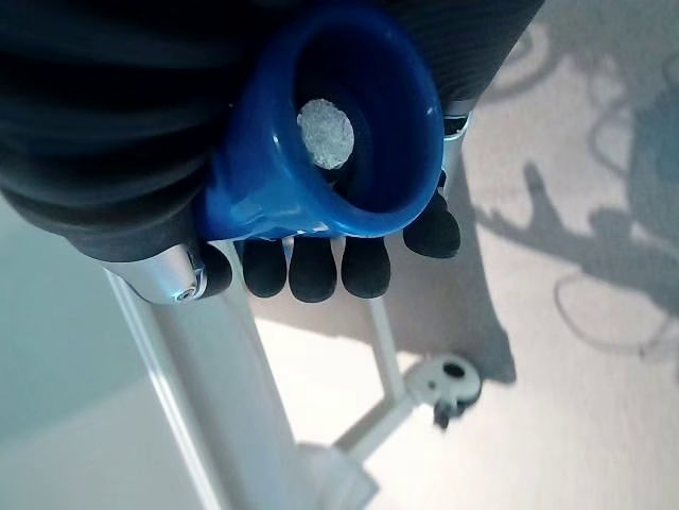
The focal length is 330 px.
Question: Find the distance between the surface at (579, 452) and the camera. Report lengths in centimeters.
Answer: 50.5 cm

Question: Find which of the surface at (511, 346) and the surface at (623, 77) lies farther from the camera.
Answer: the surface at (511, 346)

Question: Which is the more faraway one, the surface at (446, 29) or the surface at (532, 361)?
Answer: the surface at (532, 361)

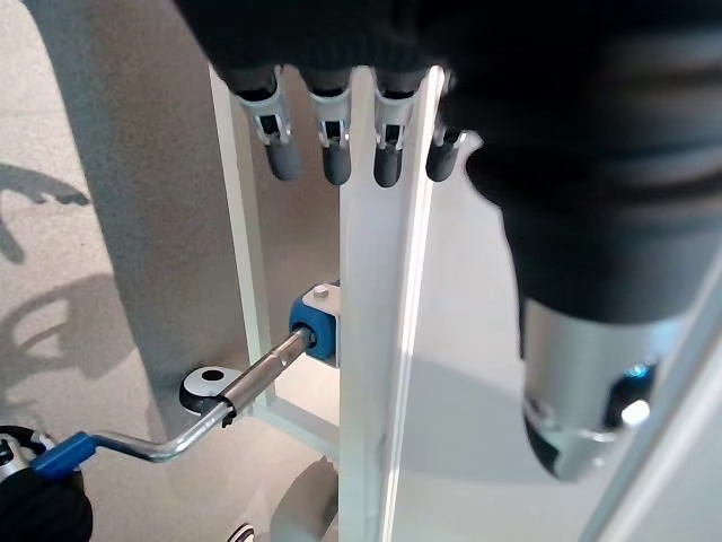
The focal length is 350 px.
Question: Find the distance between the surface at (512, 330) and the camera. Report lengths in centimeters.
Answer: 16.6 cm

Question: Find which of the surface at (619, 459) and the surface at (446, 452) lies farther from the camera.
Answer: the surface at (446, 452)

Question: Which is the more faraway one, the surface at (38, 313) or the surface at (521, 395)?
Answer: the surface at (38, 313)

